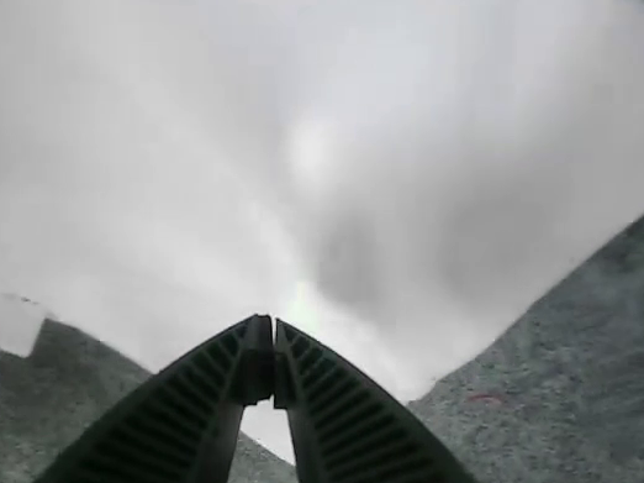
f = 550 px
**Question:** how far is the spot at (542,172) from the spot at (408,281) in real life
**Answer:** Between the spot at (408,281) and the spot at (542,172), the distance is 4.5cm.

**Question:** Looking at this photo, what's the depth of the spot at (417,173)?
**Answer:** The distance from the camera to the spot at (417,173) is 14.2cm.

**Question:** What is the Euclidean distance between the spot at (201,141) and the spot at (417,173)?
**Answer:** Going straight from the spot at (201,141) to the spot at (417,173) covers 5.5cm.

**Question:** Give me the depth of the spot at (542,172).
**Answer:** The z-distance from the camera to the spot at (542,172) is 14.2cm.

**Question:** Taking depth into account, what's the distance between the spot at (331,284) and the spot at (606,82)?
**Answer:** The straight-line distance between the spot at (331,284) and the spot at (606,82) is 8.5cm.

**Question:** Which of these two is further from the camera: the spot at (606,82), the spot at (22,325)?
**Answer:** For the spot at (606,82) versus the spot at (22,325), the deeper object is the spot at (22,325).

**Question:** Tell me how far into the scene the spot at (408,281) sits, measured from the camera.
**Answer:** The camera is separated from the spot at (408,281) by 15.9cm.

